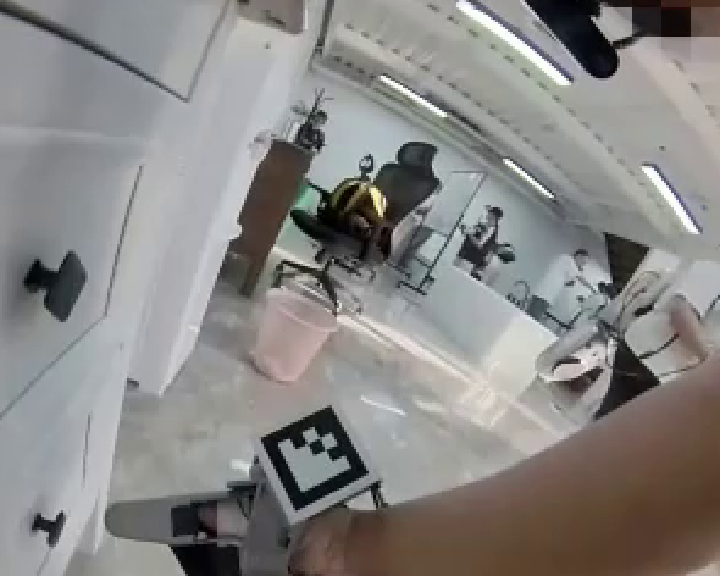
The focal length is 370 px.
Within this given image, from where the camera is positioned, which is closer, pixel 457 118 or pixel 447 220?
pixel 447 220

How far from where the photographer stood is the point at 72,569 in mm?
357

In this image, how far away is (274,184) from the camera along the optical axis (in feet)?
5.655

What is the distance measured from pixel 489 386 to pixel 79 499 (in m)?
2.994

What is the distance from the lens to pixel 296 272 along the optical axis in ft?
8.440

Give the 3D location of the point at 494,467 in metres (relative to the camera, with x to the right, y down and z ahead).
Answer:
(0.670, 0.815, 1.597)

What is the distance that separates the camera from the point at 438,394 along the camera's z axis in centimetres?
207.2

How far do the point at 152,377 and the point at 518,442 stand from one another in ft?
6.926

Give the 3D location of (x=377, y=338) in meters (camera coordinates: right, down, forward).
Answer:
(0.114, 0.319, 2.411)

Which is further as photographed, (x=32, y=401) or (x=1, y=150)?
(x=32, y=401)

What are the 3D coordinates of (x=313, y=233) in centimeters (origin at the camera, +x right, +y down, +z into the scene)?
(-26.9, -33.0, 224.0)

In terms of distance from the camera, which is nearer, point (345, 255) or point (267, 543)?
point (267, 543)

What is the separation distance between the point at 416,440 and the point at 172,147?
4.601ft

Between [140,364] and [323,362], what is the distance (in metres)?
0.898

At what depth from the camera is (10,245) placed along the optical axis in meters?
0.117

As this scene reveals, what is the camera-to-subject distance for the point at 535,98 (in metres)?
4.456

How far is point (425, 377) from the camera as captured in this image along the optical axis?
2217 mm

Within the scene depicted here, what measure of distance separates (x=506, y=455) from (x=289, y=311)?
4.643 ft

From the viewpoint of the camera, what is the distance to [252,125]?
0.755m

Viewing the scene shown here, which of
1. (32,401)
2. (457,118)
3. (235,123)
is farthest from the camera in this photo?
(457,118)

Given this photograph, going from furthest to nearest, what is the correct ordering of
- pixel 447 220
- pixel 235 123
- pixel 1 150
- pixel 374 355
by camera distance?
pixel 447 220, pixel 374 355, pixel 235 123, pixel 1 150

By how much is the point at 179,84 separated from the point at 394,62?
6.240 m

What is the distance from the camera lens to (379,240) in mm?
2299
